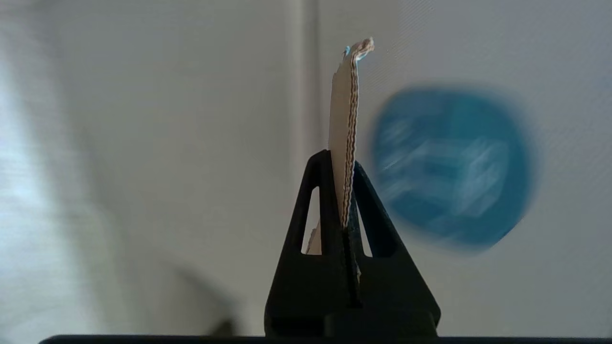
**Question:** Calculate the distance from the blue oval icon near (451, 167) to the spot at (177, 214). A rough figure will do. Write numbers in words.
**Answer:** thirty-seven centimetres

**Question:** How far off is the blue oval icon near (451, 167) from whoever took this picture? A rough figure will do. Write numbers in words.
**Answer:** eighteen centimetres

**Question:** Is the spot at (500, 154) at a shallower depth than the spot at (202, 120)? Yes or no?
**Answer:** yes

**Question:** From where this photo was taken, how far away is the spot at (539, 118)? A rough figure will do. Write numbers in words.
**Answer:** fourteen centimetres

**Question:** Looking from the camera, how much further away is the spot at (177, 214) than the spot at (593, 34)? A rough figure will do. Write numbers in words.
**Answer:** thirty-one centimetres

